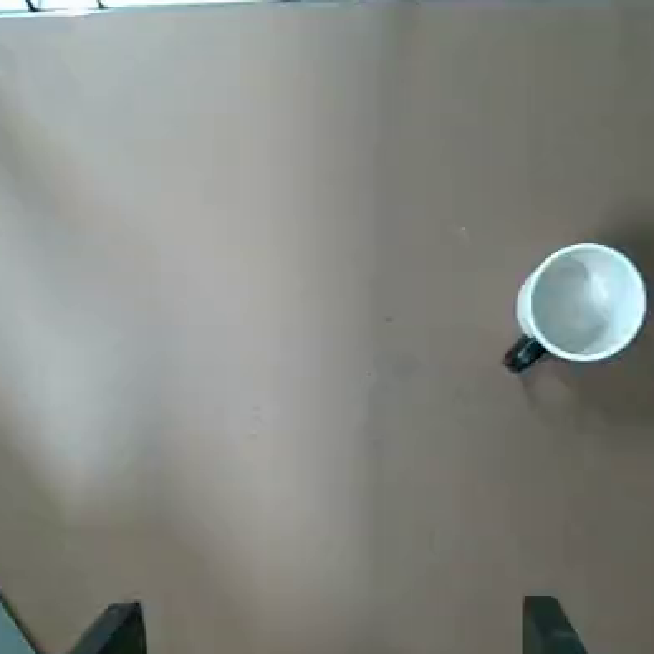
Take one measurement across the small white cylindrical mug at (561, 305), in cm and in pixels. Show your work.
Physical span ≈ 10.2 cm
Endpoints: (517, 311), (644, 295)
Apparent span = √((644 − 517)² + (311 − 295)²) = 128 px
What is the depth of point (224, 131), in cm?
61.3
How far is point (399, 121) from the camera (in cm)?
60.1
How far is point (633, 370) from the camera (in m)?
0.600
